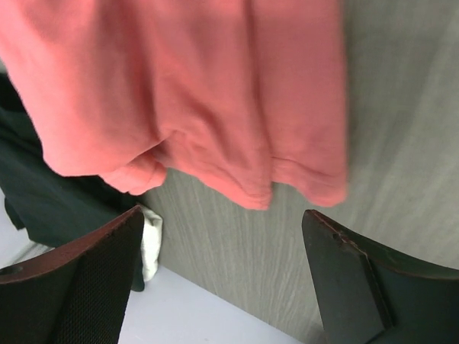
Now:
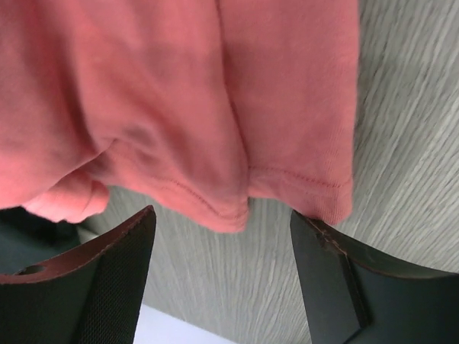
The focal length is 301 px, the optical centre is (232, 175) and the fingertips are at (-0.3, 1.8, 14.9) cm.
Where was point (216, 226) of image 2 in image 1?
[246, 203]
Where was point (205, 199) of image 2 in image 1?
[238, 181]
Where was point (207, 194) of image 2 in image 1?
[239, 177]
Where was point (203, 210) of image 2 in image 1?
[236, 190]
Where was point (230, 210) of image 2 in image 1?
[256, 191]
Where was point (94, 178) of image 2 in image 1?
[157, 159]
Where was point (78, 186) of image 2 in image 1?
[145, 165]
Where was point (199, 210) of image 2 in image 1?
[233, 190]
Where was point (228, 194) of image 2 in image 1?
[255, 177]
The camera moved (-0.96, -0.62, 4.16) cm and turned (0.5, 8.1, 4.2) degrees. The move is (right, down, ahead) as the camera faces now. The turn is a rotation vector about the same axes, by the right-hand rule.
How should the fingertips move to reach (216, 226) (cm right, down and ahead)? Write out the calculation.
Match in image 1: (246, 203)
Lens distortion: small
Without the rotation = (246, 203) rotated by (-0.5, -8.1, -4.2) degrees = (206, 206)
Parallax in y = 206 - 226 = -20 px
Pixels from centre = 206 - 175 = 31 px
Depth = (focal length · move down - pixels from centre · move ahead) / parallax = (301 · (-0.62) - 31 · 4.16) / (-20) = (-186.62 - 128.96) / (-20) = -315.58 / (-20) = 15.8 cm
Right of the camera = (x - centre x) · depth / focal length = (216 - 232) · 15.8 / 301 = -0.8 cm
Down from the camera = (y - centre y) · depth / focal length = (226 - 175) · 15.8 / 301 = 2.7 cm
From the fingertips = (right, down, depth) - fingertips = (-0.8, 2.7, 15.8) - (-0.3, 1.8, 14.9) = (-0.5, 0.9, 0.9) cm
Would closing now pinch that exact spot? maybe
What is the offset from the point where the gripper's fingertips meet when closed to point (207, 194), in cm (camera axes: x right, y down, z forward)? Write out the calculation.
Match in image 1: (239, 177)
Lens distortion: small, but the shift is too small to rely on once the turn is undone
Depth by eye ≈ 13.7 cm
Right of the camera = (x - centre x) · depth / focal length = (207 - 232) · 13.7 / 301 = -1.1 cm
Down from the camera = (y - centre y) · depth / focal length = (194 - 175) · 13.7 / 301 = 0.9 cm
From the fingertips = (right, down, depth) - fingertips = (-1.1, 0.9, 13.7) - (-0.3, 1.8, 14.9) = (-0.8, -0.9, -1.2) cm
Would closing now pinch that exact spot? maybe
